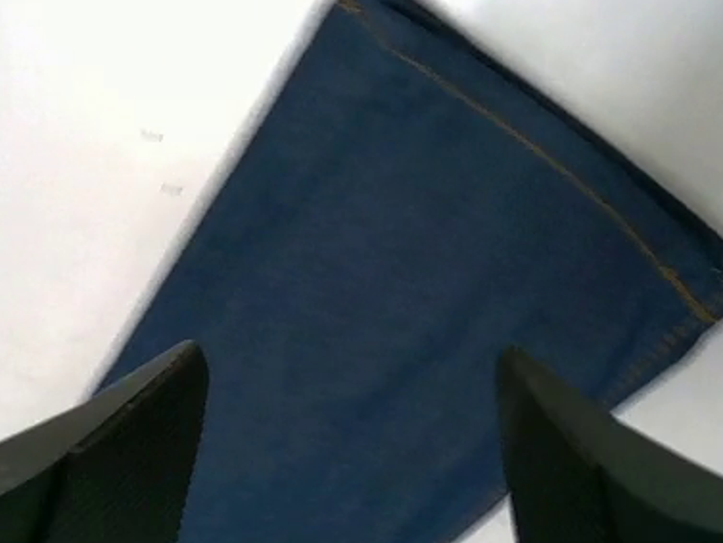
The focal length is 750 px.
the spot at pixel (54,231) camera depth ... 0.335 m.
depth at the spot at pixel (426,177) ... 0.269 m.
the spot at pixel (482,252) depth ... 0.273 m.
camera depth of the spot at pixel (543,355) ... 0.282 m.
depth gap the spot at pixel (539,123) vs the spot at pixel (48,472) ... 0.163 m.
